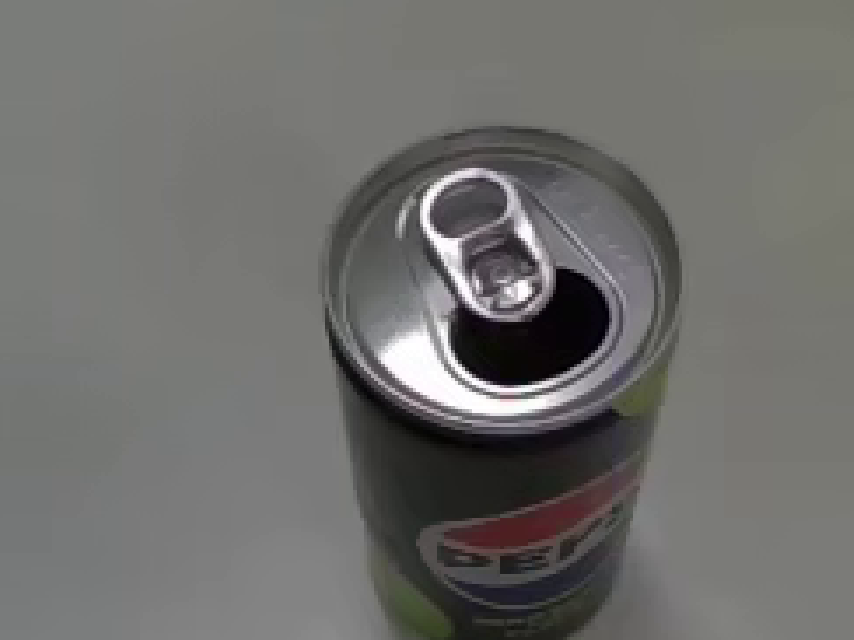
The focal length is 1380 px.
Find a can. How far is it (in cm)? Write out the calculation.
Pixel: (498, 351)
Endpoints: (341, 389), (663, 389)
Size in the image = 663 - 341 = 322 px
Real size ~ 4.5 cm
Depth = focal length * real size / size in the image = 1380 * 4.5 / 322 = 19.3 cm
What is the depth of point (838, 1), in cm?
35.6
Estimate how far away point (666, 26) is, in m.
0.351
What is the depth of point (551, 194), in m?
0.199
